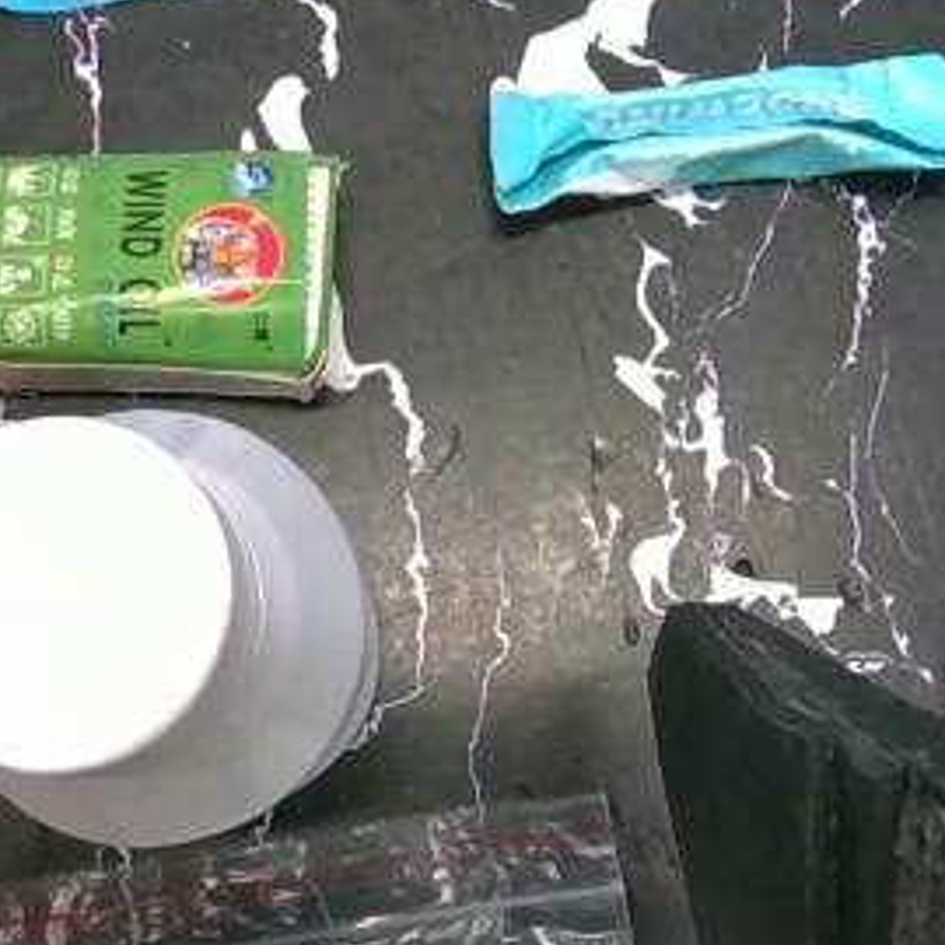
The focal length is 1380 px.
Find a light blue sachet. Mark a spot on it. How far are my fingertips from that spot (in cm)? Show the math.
Where the fingertips would meet: pixel (256, 627), depth ≈ 14.9 cm
Light blue sachet: pixel (869, 117), depth ≈ 21.2 cm
Forward = object depth − fingertip depth = 21.2 − 14.9 = 6.3 cm
Right of the fingertips ≈ 9.1 cm
Down from the fingertips ≈ -7.1 cm
Straight-line distance = √(forward² + right² + down²) = √(6.3² + 9.1² + (-7.1)²) = 13.1 cm
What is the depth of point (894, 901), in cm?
8.8
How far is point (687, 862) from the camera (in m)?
0.135
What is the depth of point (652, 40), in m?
0.220
